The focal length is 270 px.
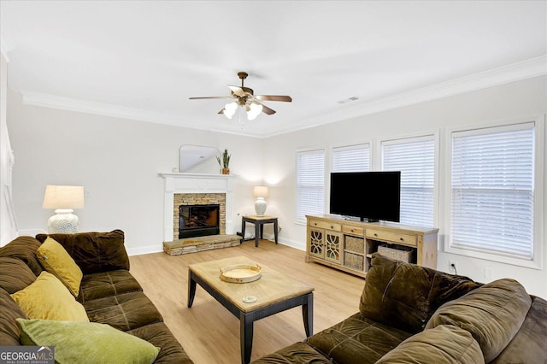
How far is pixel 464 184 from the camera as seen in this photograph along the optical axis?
11.1ft

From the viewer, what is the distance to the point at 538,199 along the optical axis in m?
2.83

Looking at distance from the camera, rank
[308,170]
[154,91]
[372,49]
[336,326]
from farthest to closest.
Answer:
[308,170], [154,91], [372,49], [336,326]

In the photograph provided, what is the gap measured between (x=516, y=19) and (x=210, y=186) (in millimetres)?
5209

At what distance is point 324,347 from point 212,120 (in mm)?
4962

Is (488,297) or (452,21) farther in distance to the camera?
(452,21)

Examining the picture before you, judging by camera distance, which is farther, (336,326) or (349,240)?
(349,240)

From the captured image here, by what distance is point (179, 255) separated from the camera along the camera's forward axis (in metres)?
4.96

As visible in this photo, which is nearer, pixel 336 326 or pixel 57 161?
pixel 336 326

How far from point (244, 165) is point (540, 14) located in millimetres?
5282

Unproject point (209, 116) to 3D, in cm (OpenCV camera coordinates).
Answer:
(-127, -131, 535)

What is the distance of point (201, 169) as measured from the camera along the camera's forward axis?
5.79 meters

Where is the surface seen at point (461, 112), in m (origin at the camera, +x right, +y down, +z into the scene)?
(2.39, -0.89, 3.40)

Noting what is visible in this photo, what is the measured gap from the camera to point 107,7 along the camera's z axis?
2.07 meters

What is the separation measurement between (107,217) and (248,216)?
2.76m

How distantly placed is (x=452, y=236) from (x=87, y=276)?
13.8 ft

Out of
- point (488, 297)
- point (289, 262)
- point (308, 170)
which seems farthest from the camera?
point (308, 170)

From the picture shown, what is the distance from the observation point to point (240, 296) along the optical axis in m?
2.14

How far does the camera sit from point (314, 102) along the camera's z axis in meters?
4.32

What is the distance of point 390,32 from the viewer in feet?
7.72

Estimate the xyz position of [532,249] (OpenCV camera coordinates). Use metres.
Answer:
(2.79, 0.72, 2.88)

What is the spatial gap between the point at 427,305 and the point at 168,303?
8.61ft

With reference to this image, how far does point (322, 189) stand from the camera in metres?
5.28
